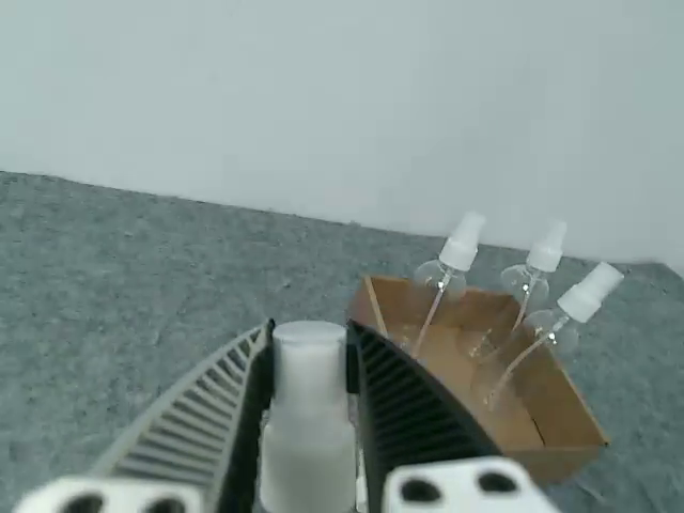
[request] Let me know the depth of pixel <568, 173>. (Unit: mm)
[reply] Roughly 578 mm.
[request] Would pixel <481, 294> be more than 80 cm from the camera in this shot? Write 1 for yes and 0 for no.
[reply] 0
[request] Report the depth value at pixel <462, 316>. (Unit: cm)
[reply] It's roughly 45.7 cm from the lens.
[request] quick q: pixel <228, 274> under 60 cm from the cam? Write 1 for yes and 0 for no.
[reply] 1
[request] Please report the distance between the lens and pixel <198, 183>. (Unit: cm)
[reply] I'd estimate 48.8 cm.
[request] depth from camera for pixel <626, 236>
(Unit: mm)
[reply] The camera is 671 mm from pixel <626, 236>.
